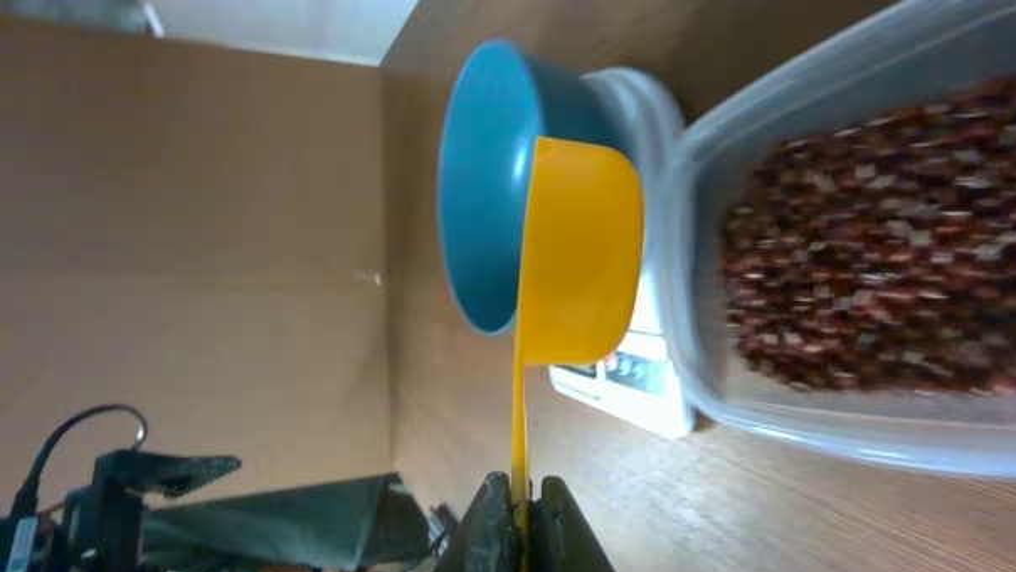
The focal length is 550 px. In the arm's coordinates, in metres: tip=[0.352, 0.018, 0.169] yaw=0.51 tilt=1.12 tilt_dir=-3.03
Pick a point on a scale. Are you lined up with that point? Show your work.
Scale: pixel (629, 386)
Spot straight below the gripper: (964, 405)
Offset right in the image ~ -0.192 m
Offset up in the image ~ -0.036 m, after correcting for the viewing angle (in raw pixels, the point is above the landing spot)
Image right, in the arm's axes = (cos(yaw), sin(yaw)) = (cos(0.51), sin(0.51)) = (0.873, 0.488)
Image up, in the arm's axes = (-sin(yaw), cos(yaw)) = (-0.488, 0.873)
Move = offset right * image right + offset up * image up = -0.192 * (0.873, 0.488) + (-0.036) * (-0.488, 0.873) = (-0.150, -0.125) m
Goal = tip + move = (0.352, 0.018) + (-0.150, -0.125) = (0.202, -0.107) m
Distance to move = sqrt((-0.150)**2 + (-0.125)**2) = 0.195 m
Lined up (within 0.02 m)? 0.195 >= 0.02, so no
